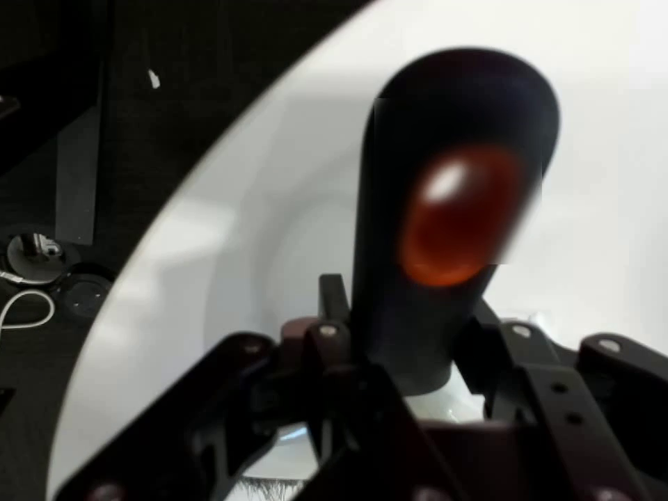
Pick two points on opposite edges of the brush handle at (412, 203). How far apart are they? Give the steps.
Actual span ~ 3.1 cm
Opposite edges: (359, 178), (505, 247)
Apparent span = sqrt((505 - 359)**2 + (247 - 178)**2) = 161 px
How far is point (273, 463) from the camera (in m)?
0.316
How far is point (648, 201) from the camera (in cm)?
25.8
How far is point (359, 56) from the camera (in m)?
0.210
